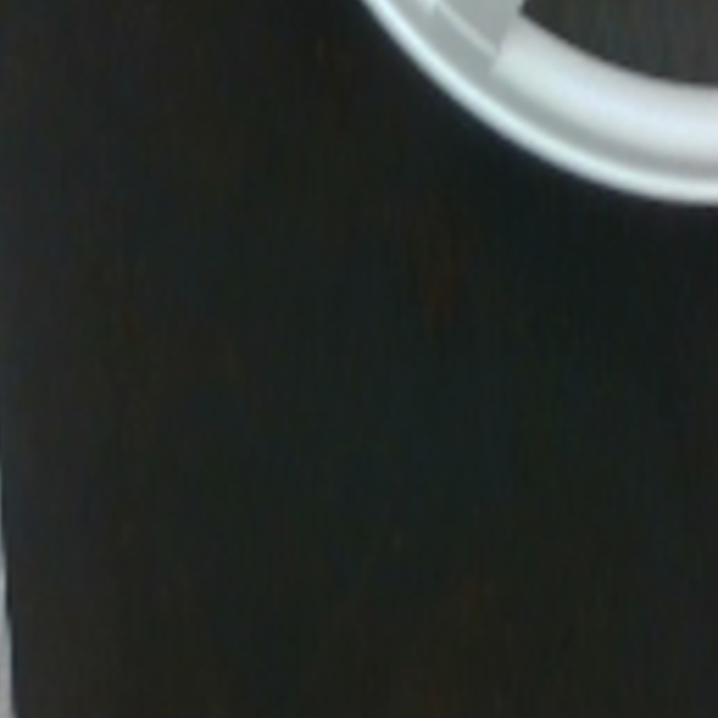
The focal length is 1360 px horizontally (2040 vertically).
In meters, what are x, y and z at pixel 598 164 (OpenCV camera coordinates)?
(0.068, -0.037, 0.386)

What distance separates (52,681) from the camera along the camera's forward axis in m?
0.363

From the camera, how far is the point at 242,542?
373 mm

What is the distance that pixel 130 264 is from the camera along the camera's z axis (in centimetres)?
37.7

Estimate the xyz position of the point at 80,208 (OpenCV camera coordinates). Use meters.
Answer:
(-0.076, -0.027, 0.377)

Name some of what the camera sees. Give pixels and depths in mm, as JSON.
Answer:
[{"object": "black tabletop", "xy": [442, 615], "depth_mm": 378}]

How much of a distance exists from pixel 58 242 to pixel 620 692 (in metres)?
0.177

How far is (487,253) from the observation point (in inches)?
15.36

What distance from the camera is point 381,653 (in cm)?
37.5

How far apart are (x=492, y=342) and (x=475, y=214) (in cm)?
2.5

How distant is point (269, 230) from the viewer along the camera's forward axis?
38.3 centimetres

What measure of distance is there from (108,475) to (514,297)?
0.389 feet

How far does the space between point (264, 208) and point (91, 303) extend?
50mm

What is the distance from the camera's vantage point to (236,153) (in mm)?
384

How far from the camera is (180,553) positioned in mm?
371
